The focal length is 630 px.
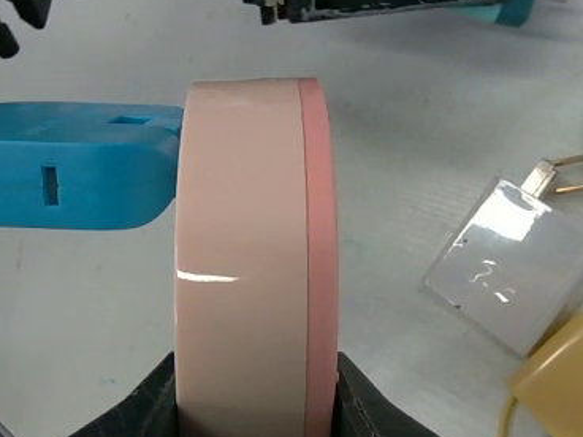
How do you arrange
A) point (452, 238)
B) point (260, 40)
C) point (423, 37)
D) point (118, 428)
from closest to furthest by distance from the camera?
point (118, 428) < point (452, 238) < point (423, 37) < point (260, 40)

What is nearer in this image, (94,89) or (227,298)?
(227,298)

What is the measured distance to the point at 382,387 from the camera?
29.9 cm

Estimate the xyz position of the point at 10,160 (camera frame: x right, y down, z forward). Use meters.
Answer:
(-0.050, -0.010, 0.110)

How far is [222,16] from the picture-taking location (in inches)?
16.48

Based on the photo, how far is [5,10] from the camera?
22.48 inches

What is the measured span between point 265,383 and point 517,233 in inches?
7.14

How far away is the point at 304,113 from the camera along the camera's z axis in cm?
12.0

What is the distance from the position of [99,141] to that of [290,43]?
0.28m

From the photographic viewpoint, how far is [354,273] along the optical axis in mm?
323

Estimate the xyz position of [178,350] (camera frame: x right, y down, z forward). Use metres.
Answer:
(-0.019, 0.022, 0.104)

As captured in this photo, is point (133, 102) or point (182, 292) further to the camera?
point (133, 102)

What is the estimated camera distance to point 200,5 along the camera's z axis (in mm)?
433

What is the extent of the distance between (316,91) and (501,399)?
19.7cm

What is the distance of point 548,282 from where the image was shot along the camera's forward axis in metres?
0.25

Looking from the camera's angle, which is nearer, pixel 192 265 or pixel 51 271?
pixel 192 265

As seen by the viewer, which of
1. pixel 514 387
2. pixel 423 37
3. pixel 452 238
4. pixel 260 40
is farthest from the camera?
pixel 260 40

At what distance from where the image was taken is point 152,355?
0.38 m

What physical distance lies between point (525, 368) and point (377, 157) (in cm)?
13.5

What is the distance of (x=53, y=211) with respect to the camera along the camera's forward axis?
0.369 ft

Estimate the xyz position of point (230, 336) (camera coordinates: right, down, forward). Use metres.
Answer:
(-0.010, 0.020, 0.103)

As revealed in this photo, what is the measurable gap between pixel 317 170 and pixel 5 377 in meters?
0.44

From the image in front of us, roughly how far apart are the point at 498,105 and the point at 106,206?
236 millimetres
